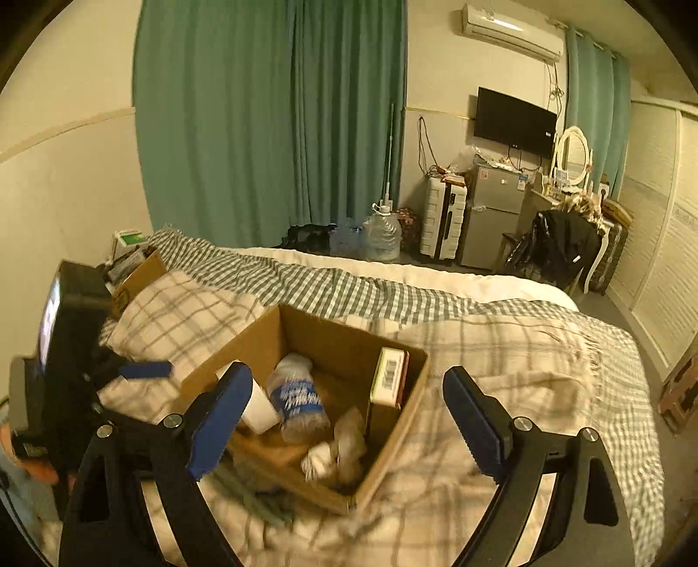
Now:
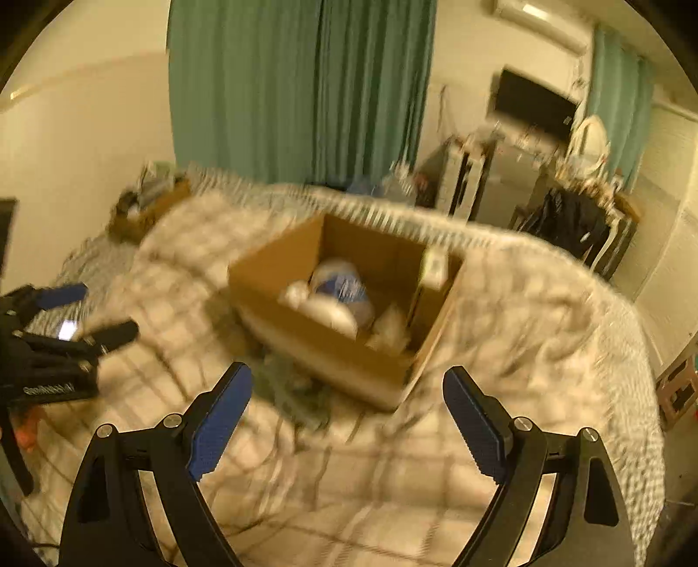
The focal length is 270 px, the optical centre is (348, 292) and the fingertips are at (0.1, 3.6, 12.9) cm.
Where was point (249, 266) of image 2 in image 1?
[200, 381]
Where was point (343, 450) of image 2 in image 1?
[303, 555]
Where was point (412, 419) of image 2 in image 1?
[373, 521]
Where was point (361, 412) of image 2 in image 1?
[323, 515]
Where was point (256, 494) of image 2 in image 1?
out of view
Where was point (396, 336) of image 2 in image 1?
[353, 445]
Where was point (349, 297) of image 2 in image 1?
[300, 410]
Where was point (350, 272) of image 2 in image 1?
[304, 377]
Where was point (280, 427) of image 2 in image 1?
[249, 525]
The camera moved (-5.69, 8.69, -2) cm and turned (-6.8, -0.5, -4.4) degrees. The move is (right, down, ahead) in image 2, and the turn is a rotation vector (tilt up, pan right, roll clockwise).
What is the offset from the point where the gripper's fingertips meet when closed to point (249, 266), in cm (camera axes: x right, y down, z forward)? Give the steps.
Same point in image 1: (200, 381)
Lens distortion: too large to triangulate
Estimated depth ~ 30.0 cm
Right of the camera ~ -11.6 cm
Down from the camera ~ -3.1 cm
Offset = (right, down, depth) - fingertips = (-11.6, -3.1, 30.0) - (0.1, 3.6, 12.9) = (-11.7, -6.7, 17.1) cm
Between the fingers? no
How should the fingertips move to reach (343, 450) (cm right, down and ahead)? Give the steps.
Same point in image 1: (303, 555)
Lens distortion: too large to triangulate
Estimated depth ~ 22.4 cm
Right of the camera ~ -0.5 cm
Down from the camera ~ 14.9 cm
Offset = (right, down, depth) - fingertips = (-0.5, 14.9, 22.4) - (0.1, 3.6, 12.9) = (-0.6, 11.3, 9.5) cm
Between the fingers? no
